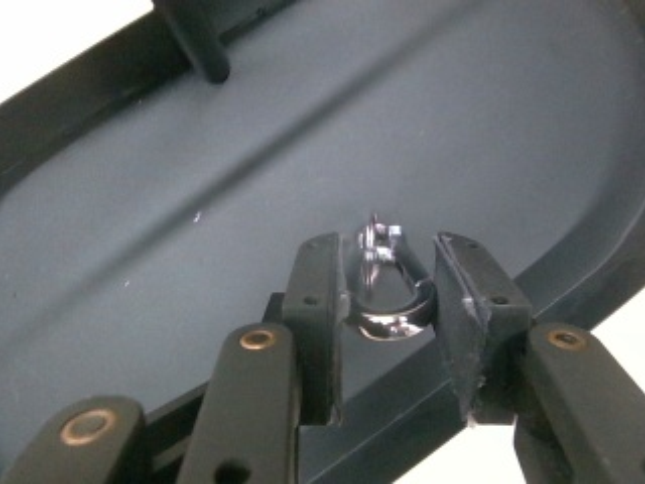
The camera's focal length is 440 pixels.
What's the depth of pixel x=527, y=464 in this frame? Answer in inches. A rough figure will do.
3 inches.
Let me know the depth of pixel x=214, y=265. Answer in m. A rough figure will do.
0.16 metres.
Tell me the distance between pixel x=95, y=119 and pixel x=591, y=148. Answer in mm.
181 millimetres.
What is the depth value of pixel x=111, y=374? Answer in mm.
154 millimetres.
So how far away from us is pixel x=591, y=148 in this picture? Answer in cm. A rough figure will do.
16 centimetres.
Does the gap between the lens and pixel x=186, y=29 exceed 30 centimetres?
No.
